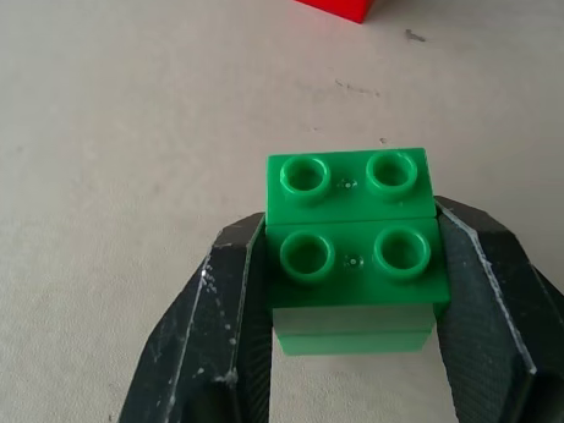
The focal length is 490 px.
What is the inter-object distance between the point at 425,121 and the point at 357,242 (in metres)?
0.077

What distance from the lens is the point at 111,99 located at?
150 millimetres

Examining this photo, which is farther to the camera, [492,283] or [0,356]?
[0,356]

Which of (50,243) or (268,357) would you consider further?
(50,243)

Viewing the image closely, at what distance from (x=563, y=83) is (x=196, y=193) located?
0.414 ft

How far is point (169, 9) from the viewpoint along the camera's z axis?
0.168m

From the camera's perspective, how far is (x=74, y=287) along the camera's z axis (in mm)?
123

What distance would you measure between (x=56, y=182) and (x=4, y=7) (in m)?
0.075

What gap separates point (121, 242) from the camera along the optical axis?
0.422 ft

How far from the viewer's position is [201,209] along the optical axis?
0.433 feet

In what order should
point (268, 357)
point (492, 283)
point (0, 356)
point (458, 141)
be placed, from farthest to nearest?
point (458, 141), point (0, 356), point (268, 357), point (492, 283)

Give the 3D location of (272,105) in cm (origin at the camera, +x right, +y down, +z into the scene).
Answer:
(-0.3, -3.3, 15.0)

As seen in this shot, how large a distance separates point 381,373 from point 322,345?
0.014 metres

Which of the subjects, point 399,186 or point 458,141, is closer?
point 399,186

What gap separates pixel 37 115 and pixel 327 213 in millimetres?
104

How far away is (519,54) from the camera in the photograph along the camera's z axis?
0.162m

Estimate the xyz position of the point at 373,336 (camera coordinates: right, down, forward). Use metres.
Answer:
(0.019, 0.026, 0.100)

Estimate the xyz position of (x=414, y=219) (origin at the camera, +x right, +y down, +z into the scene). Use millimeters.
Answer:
(24, 1, 87)

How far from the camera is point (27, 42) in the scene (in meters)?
0.159

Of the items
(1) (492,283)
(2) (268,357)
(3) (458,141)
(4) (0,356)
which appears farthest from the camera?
(3) (458,141)

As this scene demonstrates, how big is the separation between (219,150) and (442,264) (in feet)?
0.260

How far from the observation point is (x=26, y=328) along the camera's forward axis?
0.390 ft

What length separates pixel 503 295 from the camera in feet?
0.211
